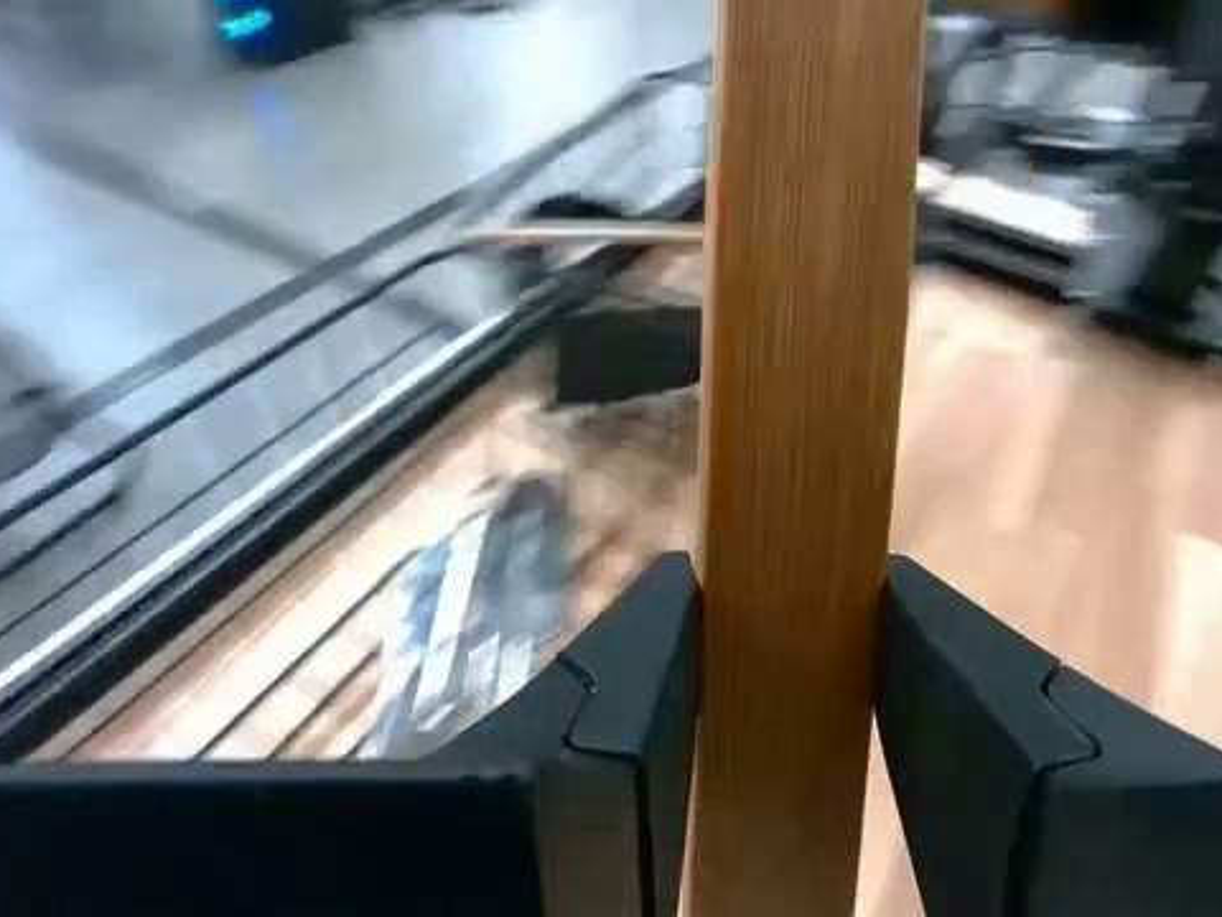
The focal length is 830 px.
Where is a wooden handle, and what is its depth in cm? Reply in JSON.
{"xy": [818, 64], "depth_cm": 8.6}
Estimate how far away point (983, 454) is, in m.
0.513
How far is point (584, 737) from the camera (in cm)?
6.2
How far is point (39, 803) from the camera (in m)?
0.035
